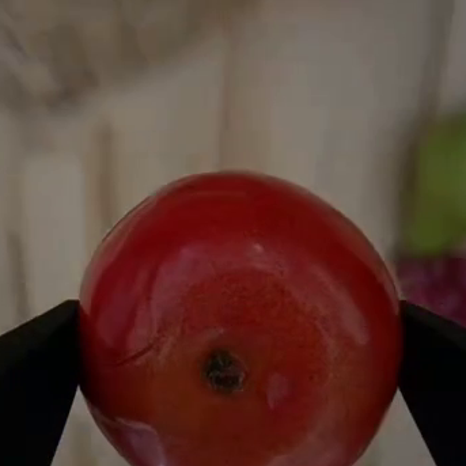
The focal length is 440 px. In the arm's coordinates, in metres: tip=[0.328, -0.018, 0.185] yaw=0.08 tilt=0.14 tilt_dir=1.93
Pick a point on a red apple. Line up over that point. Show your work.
Red apple: pixel (239, 326)
Where the gripper would land: (243, 325)
Offset right in the image ≈ -0.002 m
Offset up in the image ≈ 0.005 m
Image right, in the arm's axes = (cos(yaw), sin(yaw)) = (cos(0.08), sin(0.08)) = (0.997, 0.080)
Image up, in the arm's axes = (-sin(yaw), cos(yaw)) = (-0.080, 0.997)
Move = offset right × image right + offset up × image up = -0.002 × (0.997, 0.080) + 0.005 × (-0.080, 0.997) = (-0.002, 0.005) m
New position = tip + move = (0.328, -0.018) + (-0.002, 0.005) = (0.326, -0.013) m
Length of the move = √((-0.002)² + 0.005²) = 0.005 m
Lined up before moving (within 0.02 m)? 0.005 < 0.02, so yes
